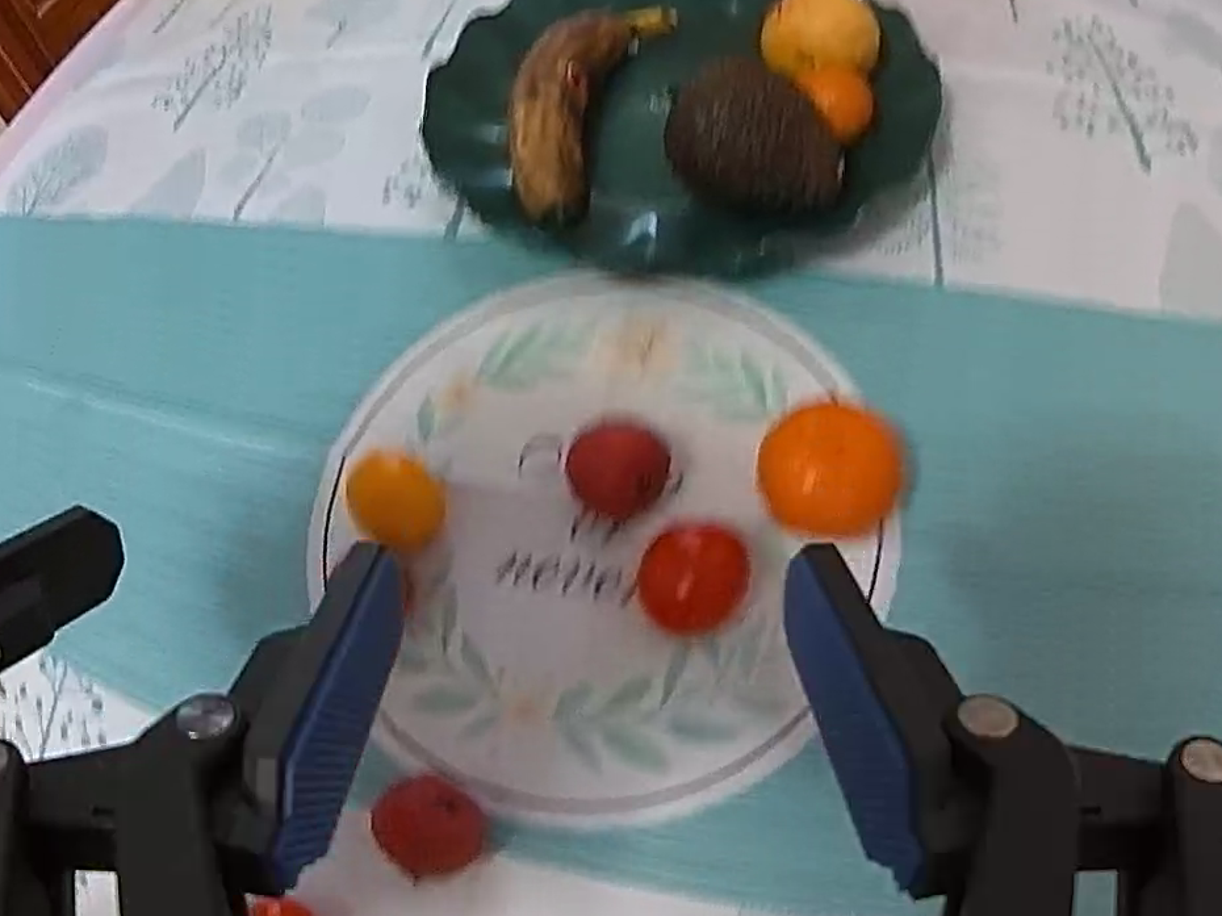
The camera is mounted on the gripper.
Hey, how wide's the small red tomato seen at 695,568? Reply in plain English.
Maybe 33 millimetres.
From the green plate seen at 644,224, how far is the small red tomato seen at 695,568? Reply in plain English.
It's about 152 millimetres.
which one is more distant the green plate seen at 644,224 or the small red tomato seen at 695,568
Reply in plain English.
The farther one is the green plate.
